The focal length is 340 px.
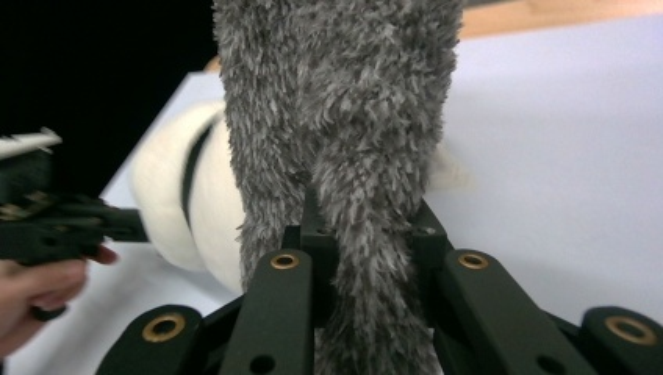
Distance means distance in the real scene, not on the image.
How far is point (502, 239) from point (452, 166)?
0.064m

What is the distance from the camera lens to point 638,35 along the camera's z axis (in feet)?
0.726

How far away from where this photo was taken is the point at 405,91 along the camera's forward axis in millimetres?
81

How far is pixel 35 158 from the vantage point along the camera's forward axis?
273 millimetres

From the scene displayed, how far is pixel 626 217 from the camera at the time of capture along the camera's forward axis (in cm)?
17.4

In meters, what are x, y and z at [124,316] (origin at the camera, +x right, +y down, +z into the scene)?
(-0.213, 0.133, 0.348)

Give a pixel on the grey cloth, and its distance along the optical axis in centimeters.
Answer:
(344,117), 8.3 centimeters

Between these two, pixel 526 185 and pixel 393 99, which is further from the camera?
pixel 526 185

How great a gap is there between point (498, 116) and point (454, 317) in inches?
8.41

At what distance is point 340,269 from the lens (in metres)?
0.080

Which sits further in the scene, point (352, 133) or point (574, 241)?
point (574, 241)

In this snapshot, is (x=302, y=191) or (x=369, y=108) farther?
(x=302, y=191)

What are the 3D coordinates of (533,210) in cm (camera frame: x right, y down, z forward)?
(11.9, 1.4, 19.9)

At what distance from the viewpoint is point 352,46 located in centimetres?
8.3

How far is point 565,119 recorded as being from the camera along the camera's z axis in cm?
21.6

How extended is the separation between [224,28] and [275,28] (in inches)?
0.68

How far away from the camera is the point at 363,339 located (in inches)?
3.08
